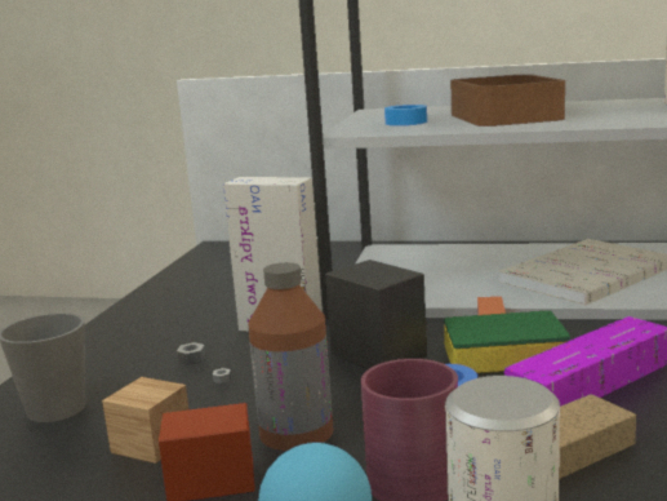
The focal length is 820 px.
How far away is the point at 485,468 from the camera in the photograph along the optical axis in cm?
46.0

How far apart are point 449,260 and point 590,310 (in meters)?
0.253

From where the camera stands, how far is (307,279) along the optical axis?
2.981ft

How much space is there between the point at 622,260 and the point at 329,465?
0.634 meters

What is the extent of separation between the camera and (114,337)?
961 mm

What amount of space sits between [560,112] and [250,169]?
1.764 feet

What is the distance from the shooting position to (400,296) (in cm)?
80.3

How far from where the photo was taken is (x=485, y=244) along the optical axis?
1.183 m

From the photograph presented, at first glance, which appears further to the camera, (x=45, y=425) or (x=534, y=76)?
(x=534, y=76)

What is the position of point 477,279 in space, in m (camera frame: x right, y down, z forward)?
(0.182, 0.037, 1.034)

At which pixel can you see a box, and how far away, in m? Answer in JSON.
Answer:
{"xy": [599, 360], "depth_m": 0.718}

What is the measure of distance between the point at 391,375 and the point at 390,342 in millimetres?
174

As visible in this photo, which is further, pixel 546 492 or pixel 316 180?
pixel 316 180

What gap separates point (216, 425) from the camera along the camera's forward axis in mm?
620

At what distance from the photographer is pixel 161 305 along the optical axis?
3.478ft

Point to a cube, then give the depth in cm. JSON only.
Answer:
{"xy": [141, 416], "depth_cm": 67.1}

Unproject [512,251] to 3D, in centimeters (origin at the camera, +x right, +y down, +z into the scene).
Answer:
(25.0, 0.1, 114.3)

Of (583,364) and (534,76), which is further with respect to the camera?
(534,76)

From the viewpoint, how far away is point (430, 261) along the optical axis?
44.20 inches
